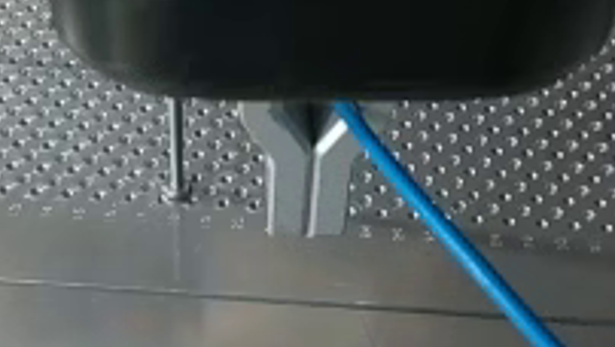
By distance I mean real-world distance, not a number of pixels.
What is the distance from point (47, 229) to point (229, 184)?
11.9 cm

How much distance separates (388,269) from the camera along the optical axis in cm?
56.2

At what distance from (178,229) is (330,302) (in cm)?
10.5

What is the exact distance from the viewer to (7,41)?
2.202ft

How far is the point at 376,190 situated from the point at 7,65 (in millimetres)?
280

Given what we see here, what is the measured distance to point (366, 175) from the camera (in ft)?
2.005

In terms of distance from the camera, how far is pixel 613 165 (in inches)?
24.99

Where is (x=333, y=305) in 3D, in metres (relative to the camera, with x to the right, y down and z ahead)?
(0.015, 0.077, 0.541)

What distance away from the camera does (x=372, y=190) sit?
60.4 centimetres

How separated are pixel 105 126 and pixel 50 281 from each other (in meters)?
0.131

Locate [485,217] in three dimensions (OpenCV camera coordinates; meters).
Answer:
(0.112, 0.028, 0.596)

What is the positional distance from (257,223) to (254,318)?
0.224ft

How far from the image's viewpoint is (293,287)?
547 millimetres

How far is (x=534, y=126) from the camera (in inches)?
25.75

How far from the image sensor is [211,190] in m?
0.593

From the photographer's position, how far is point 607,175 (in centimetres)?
62.9

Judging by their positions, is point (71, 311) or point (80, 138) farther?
point (80, 138)

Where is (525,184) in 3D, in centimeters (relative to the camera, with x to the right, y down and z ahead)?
(14.1, 0.7, 61.7)

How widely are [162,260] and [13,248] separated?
90 millimetres
